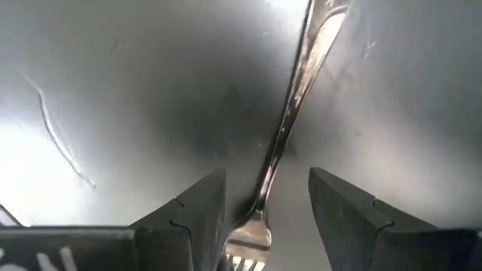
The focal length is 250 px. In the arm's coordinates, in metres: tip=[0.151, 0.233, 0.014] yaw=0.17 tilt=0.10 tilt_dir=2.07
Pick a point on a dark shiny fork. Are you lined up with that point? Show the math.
Dark shiny fork: at (290, 113)
Where the gripper would land: (266, 165)
Error right in the picture ≈ 0.011 m
Error up in the picture ≈ 0.027 m
Picture right, in the arm's axes = (cos(yaw), sin(yaw)) = (cos(0.17), sin(0.17)) = (0.986, 0.169)
Picture up, in the arm's axes = (-sin(yaw), cos(yaw)) = (-0.169, 0.986)
Move = error right × picture right + error up × picture up = 0.011 × (0.986, 0.169) + 0.027 × (-0.169, 0.986) = (0.006, 0.028) m
Target = tip + move = (0.151, 0.233) + (0.006, 0.028) = (0.157, 0.261) m
Length of the move = √(0.006² + 0.028²) = 0.029 m
Lined up (within 0.02 m)? 0.029 ≥ 0.02, so no
